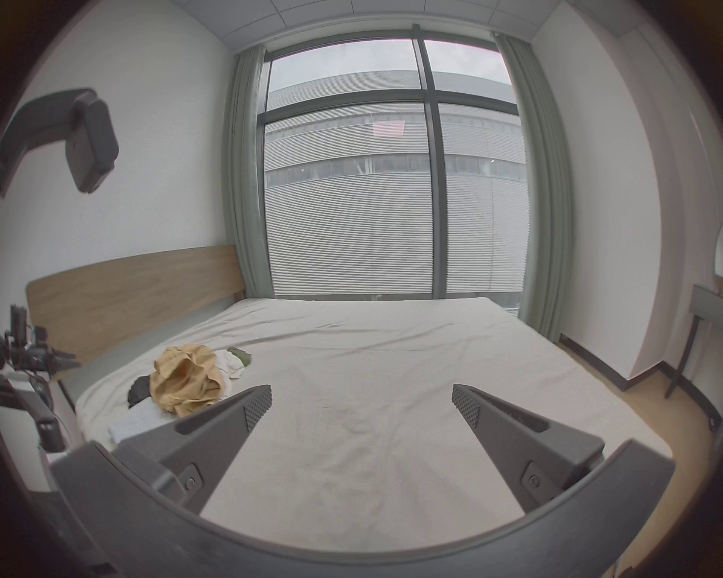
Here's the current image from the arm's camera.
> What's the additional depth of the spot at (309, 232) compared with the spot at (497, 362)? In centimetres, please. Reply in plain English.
The spot at (309, 232) is farther from the camera than the spot at (497, 362) by 91.9 centimetres.
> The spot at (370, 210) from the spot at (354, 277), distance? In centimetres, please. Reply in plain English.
The straight-line distance between the spot at (370, 210) and the spot at (354, 277) is 53.2 centimetres.
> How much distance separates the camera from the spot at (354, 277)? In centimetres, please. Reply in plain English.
From the viewpoint of this photo, the spot at (354, 277) is 153.4 centimetres away.
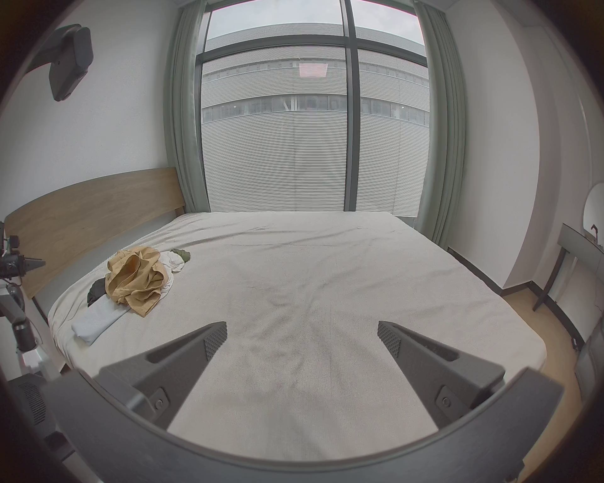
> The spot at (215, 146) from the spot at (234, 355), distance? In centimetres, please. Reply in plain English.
The straight-line distance between the spot at (215, 146) and the spot at (234, 355) is 166.0 centimetres.
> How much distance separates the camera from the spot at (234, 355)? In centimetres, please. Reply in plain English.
From the viewpoint of this photo, the spot at (234, 355) is 29.2 centimetres away.
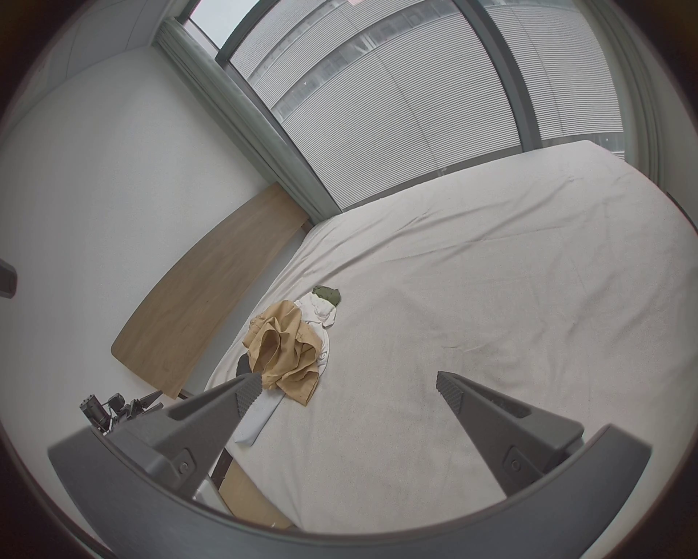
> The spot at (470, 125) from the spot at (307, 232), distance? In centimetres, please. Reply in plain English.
The straight-line distance between the spot at (470, 125) and the spot at (307, 232) is 138.4 centimetres.
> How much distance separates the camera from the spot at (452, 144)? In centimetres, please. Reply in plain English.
From the viewpoint of this photo, the spot at (452, 144) is 86.2 centimetres away.
